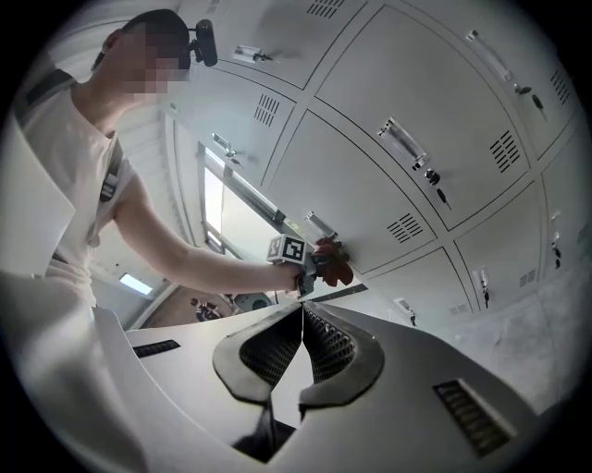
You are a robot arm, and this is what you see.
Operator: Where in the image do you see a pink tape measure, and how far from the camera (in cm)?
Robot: I can't tell, because I don't see any pink tape measure.
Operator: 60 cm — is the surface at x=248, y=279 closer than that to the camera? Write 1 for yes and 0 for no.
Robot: 1
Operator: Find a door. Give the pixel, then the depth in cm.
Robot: x=348, y=173, 24.9 cm
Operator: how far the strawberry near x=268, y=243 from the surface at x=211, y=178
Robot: This image doesn't seem to have a strawberry in it.
